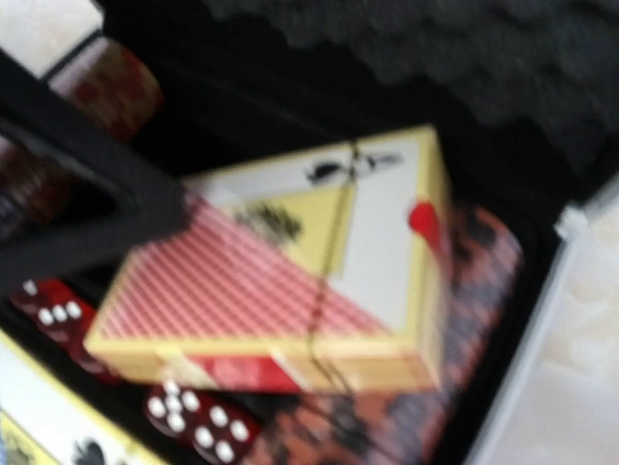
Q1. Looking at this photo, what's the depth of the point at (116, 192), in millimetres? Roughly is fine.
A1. 124 mm

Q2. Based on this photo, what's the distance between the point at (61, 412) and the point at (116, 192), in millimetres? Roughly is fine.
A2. 64 mm

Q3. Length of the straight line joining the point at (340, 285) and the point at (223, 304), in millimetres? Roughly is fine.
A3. 29 mm

